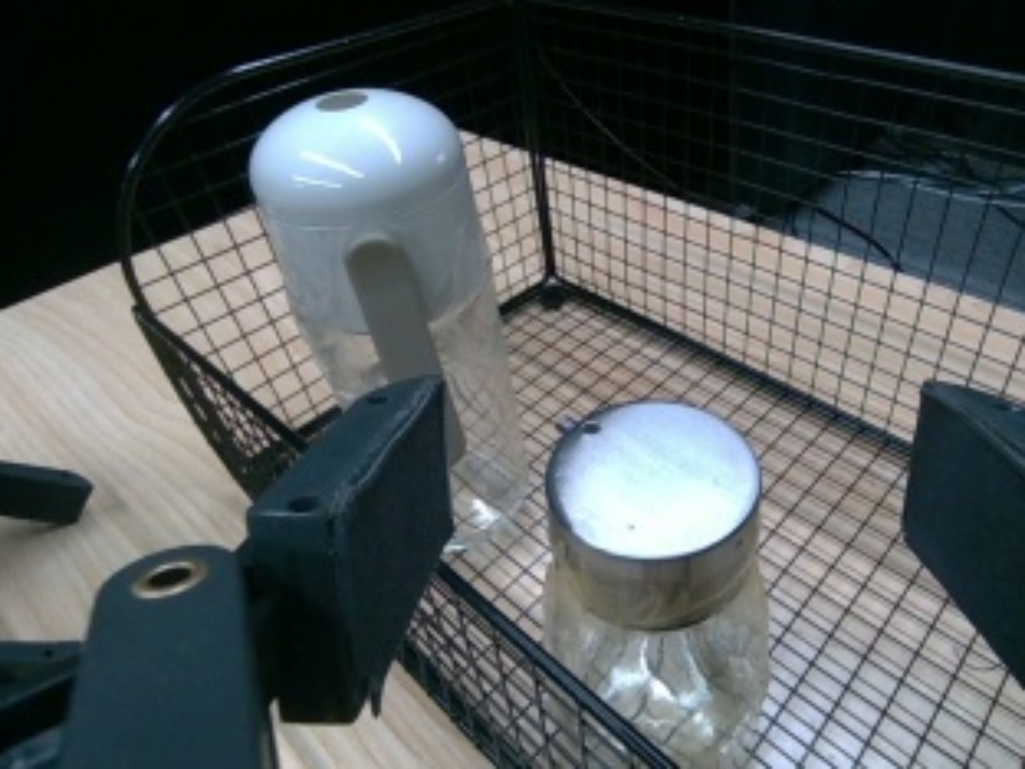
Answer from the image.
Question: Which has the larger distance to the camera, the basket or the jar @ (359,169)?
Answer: the basket

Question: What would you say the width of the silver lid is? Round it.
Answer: 2 inches

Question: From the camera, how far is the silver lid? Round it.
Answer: 6 inches

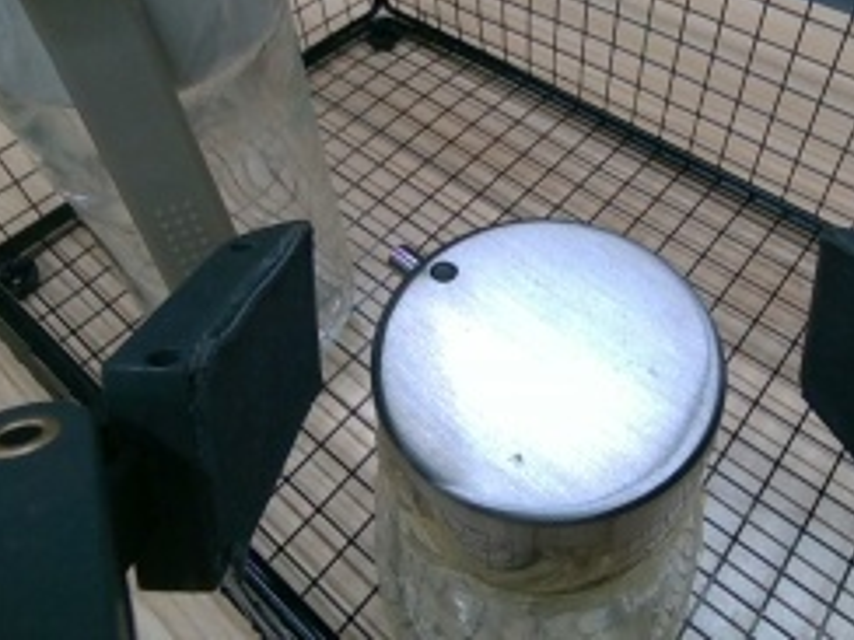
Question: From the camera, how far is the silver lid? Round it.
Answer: 4 inches

